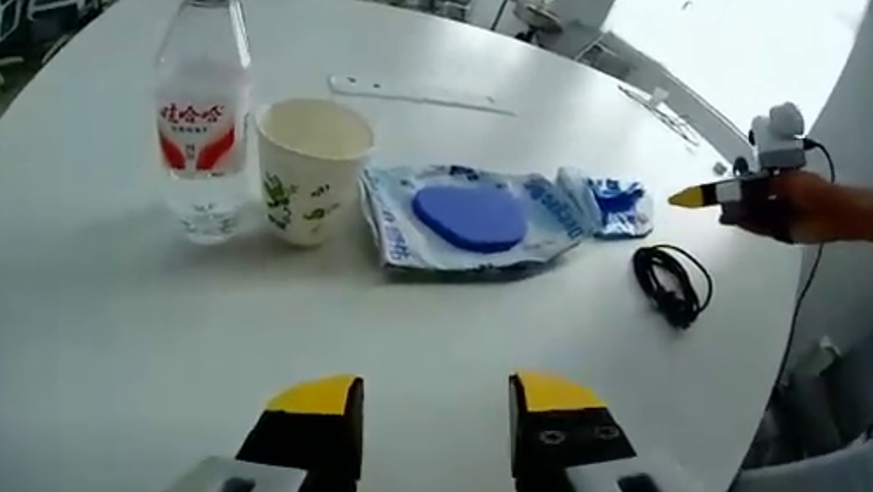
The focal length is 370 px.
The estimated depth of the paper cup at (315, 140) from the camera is 9.2 inches.
